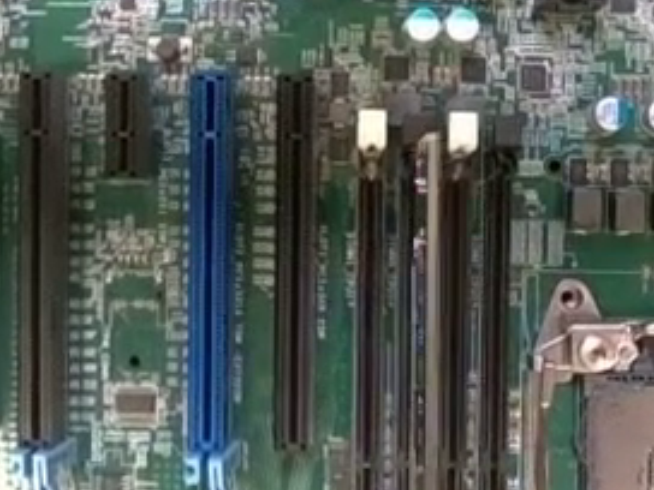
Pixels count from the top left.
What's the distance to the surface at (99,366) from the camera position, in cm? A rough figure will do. 24 centimeters, roughly.
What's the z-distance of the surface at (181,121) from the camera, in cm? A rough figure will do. Its depth is about 23 centimeters.
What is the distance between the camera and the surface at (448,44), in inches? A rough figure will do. Roughly 9 inches from the viewpoint.
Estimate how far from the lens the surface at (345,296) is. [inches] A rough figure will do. It's roughly 9 inches from the lens.
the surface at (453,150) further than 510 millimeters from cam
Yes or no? no
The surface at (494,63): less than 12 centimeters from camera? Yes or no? no
